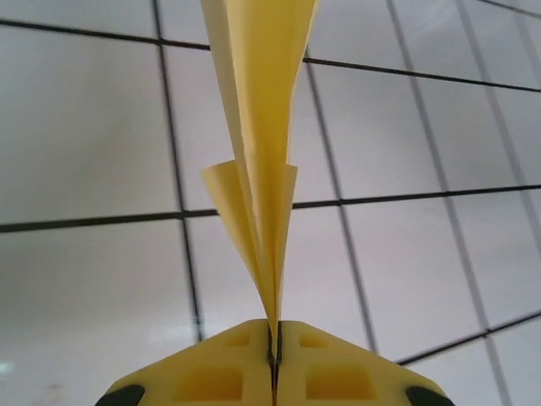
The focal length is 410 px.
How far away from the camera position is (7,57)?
0.614 ft

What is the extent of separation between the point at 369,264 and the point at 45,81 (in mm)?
203

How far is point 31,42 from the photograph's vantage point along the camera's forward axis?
0.19 meters

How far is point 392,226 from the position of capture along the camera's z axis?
0.886 feet

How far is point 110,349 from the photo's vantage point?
0.18 metres

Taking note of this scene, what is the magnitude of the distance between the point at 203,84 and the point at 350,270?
139mm

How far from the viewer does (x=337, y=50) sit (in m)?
0.29

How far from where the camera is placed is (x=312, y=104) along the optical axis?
0.27 m

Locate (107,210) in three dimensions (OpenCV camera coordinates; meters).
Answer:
(-0.076, 0.004, 0.190)

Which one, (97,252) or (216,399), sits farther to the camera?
(97,252)

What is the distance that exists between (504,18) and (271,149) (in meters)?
0.45

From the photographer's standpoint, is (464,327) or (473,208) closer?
(464,327)

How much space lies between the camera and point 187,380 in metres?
0.07

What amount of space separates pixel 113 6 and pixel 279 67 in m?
0.16

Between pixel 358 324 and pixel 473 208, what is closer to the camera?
pixel 358 324

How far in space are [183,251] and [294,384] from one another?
0.14 m

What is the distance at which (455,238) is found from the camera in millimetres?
295

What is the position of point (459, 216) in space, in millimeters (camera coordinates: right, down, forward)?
(140, 10, 304)

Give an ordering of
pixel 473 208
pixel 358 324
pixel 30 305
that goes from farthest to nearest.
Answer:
pixel 473 208, pixel 358 324, pixel 30 305

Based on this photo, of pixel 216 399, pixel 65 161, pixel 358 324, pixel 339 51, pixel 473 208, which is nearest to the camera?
pixel 216 399

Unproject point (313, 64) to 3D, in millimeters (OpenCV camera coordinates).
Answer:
(29, -94, 276)

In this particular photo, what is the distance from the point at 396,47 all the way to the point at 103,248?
0.877ft

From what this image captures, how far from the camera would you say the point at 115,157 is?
7.81 inches
